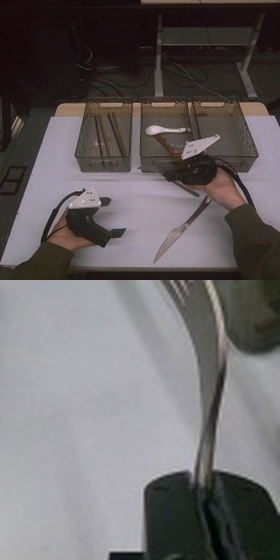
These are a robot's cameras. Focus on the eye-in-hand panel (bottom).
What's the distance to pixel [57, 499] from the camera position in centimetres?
19.2cm
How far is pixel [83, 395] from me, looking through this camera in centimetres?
22.3cm
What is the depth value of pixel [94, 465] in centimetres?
20.0cm
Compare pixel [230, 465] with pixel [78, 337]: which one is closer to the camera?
pixel [230, 465]
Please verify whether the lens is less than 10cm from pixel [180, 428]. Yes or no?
no
